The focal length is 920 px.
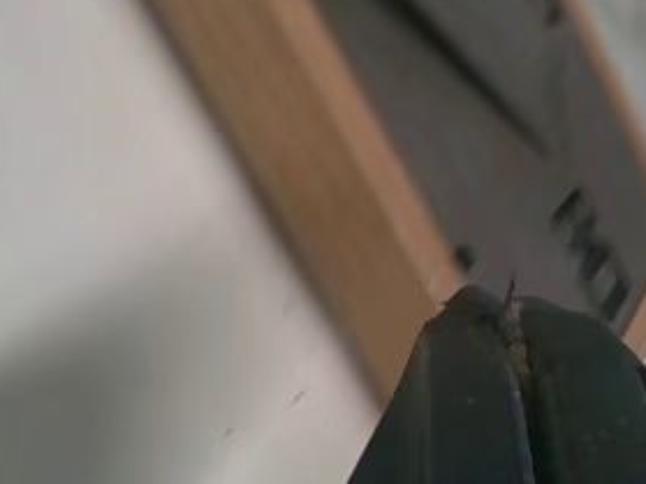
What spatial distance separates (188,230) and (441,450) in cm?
9.3

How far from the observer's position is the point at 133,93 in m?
0.154

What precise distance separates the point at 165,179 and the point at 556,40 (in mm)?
117

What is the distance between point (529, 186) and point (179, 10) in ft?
0.249

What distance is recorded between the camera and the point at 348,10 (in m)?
0.154

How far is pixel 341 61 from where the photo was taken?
5.82 inches

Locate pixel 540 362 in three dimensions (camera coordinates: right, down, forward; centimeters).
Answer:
(1.9, 1.0, 7.7)

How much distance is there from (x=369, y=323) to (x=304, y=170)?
28 mm

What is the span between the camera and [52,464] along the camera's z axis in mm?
125

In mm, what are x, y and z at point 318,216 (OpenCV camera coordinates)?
(-1, -4, 154)

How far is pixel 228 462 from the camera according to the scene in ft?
0.476

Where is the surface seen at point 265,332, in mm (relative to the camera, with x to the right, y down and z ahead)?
(-10, 15, 159)

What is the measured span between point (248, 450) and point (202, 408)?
1.1cm

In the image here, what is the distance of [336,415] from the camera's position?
164 millimetres

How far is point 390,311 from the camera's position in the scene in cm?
15.2

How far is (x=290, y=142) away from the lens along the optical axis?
150 mm

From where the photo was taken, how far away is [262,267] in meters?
0.162
